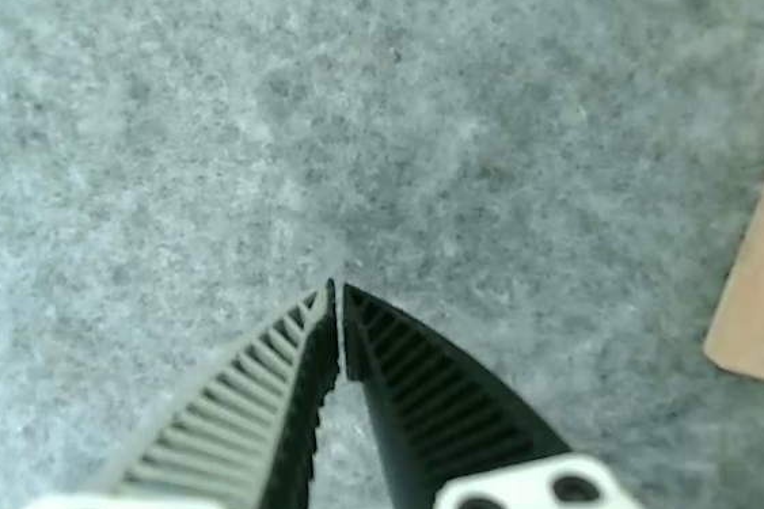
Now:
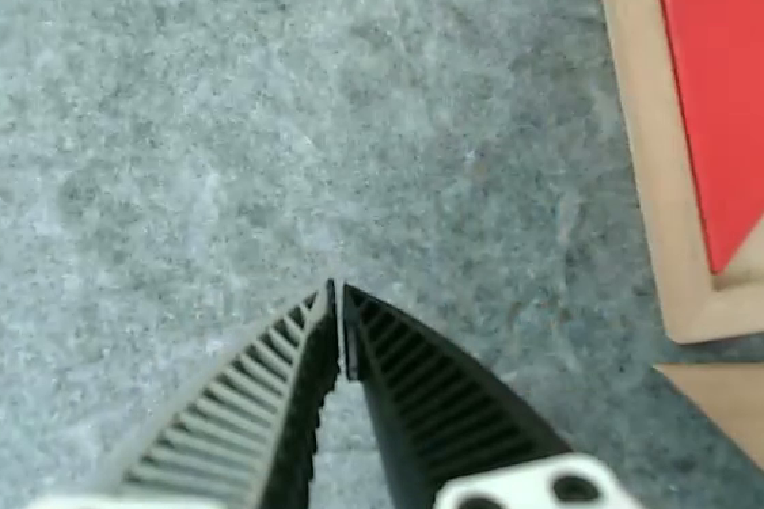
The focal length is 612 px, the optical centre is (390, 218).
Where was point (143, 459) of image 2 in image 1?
on the gripper
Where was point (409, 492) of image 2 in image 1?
on the gripper
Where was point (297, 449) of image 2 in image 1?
on the gripper
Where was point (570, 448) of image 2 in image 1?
on the gripper
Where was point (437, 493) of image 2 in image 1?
on the gripper
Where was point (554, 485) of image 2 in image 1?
on the gripper
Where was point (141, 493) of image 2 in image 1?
on the gripper
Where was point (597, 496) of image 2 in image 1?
on the gripper
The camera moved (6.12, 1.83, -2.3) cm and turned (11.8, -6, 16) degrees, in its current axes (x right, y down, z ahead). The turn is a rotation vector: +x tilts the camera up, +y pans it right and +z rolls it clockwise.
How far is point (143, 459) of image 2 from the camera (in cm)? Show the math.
In image 1: it moves with the camera, so can't triangulate
Estimated depth ≈ 8.3 cm
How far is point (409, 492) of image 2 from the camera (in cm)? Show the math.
In image 1: it moves with the camera, so can't triangulate
Estimated depth ≈ 8.2 cm
